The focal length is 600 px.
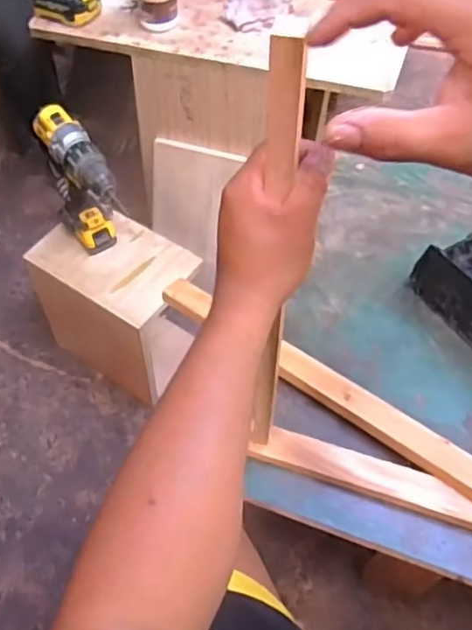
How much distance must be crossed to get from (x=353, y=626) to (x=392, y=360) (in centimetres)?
52.8

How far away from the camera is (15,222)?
155.5 cm

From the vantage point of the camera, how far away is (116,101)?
1700mm

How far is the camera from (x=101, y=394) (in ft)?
4.168

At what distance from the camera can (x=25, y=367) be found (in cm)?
131.6

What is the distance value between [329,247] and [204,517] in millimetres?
646

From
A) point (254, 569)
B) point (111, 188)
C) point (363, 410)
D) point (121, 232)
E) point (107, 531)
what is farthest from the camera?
point (121, 232)

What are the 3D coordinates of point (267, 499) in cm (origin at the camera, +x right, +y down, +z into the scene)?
(3.5, 22.2, 70.8)

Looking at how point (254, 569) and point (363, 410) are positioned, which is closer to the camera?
point (254, 569)

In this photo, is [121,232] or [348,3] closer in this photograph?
[348,3]

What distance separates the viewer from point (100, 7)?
114.1cm

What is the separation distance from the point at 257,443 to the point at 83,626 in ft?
1.375

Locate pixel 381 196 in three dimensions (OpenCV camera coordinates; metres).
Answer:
(0.228, -0.184, 1.003)

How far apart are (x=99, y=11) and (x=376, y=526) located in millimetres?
1004

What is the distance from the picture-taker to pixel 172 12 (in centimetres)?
111.9

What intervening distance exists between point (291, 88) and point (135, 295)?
2.386 ft

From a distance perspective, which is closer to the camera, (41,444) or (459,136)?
(459,136)

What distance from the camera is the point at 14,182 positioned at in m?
1.596

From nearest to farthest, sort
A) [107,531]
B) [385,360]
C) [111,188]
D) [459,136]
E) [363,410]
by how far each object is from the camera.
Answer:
[459,136] → [107,531] → [363,410] → [385,360] → [111,188]

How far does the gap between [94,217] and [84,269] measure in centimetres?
9.5

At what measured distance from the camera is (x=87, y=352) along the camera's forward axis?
4.073 feet

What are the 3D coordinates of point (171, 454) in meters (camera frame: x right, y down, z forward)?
(-0.041, 0.087, 0.364)

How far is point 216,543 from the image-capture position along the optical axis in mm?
361
